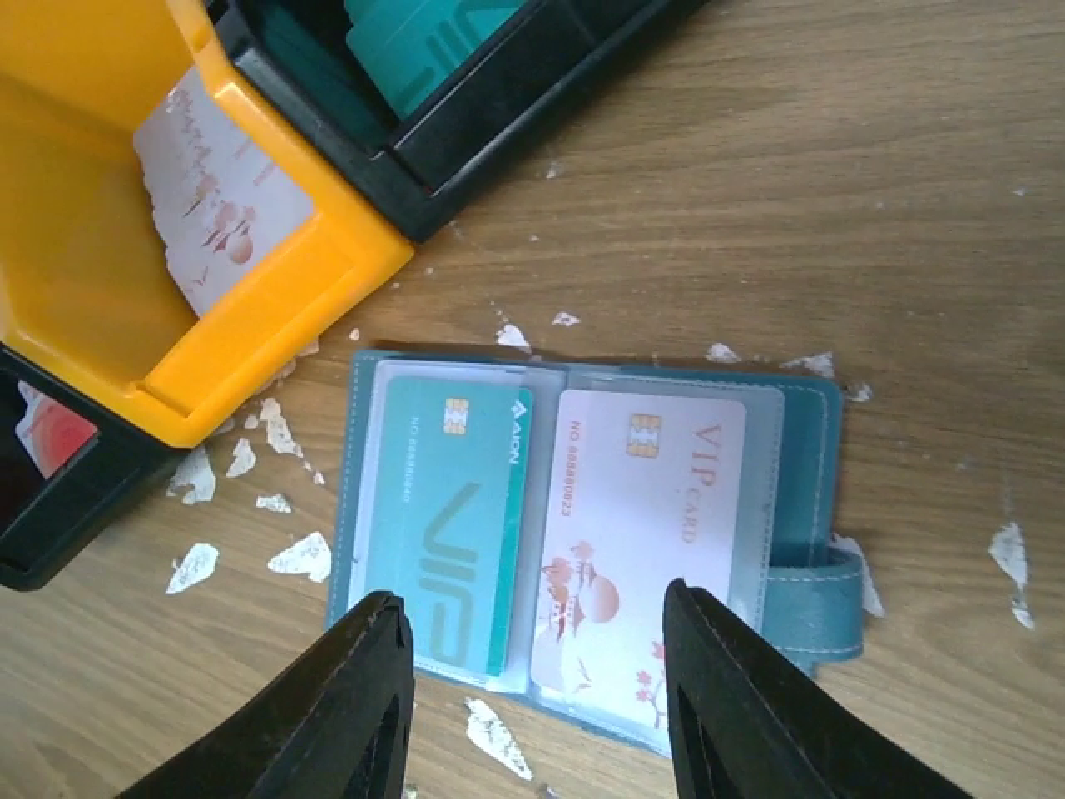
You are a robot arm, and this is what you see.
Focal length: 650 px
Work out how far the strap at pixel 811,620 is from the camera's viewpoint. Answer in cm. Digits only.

14.9

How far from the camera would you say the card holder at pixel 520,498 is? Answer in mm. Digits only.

189

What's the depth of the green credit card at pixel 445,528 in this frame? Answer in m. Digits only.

0.201

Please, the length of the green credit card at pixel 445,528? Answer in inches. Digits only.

3.4

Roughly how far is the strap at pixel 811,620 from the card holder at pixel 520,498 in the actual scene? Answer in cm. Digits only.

8.2

